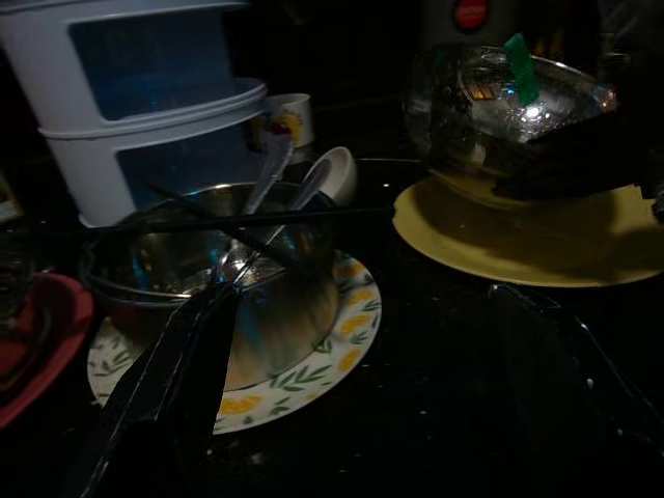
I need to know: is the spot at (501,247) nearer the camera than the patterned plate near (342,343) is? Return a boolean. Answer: false
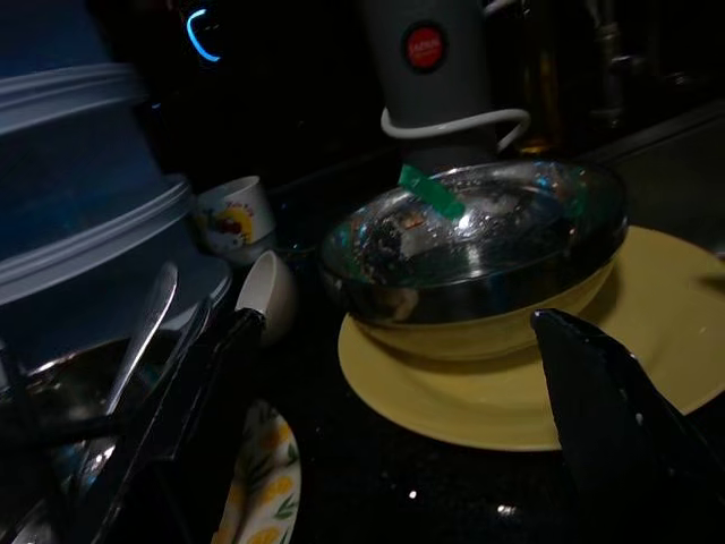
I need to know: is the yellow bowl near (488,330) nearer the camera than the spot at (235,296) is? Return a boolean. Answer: true
